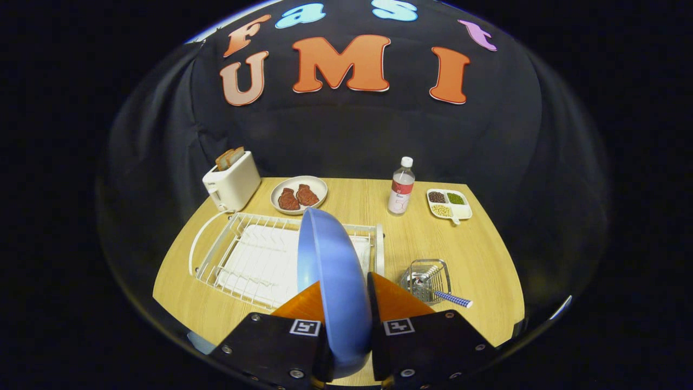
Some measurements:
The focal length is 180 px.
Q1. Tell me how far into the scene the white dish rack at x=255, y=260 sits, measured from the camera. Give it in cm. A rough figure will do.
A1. about 36 cm

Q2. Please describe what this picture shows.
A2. A wide-angle view shows a gripper above a wooden table set with various kitchen items and food, in front of a dark cloth backdrop bearing colourful letters.

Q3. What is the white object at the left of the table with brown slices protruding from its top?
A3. It is a toaster.

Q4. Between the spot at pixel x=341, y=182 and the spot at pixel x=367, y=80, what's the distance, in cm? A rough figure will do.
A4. about 43 cm

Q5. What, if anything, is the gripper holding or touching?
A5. The gripper is holding a blue, rounded dish that resembles a plate or bowl.

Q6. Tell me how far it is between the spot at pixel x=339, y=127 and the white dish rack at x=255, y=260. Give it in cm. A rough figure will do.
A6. about 56 cm

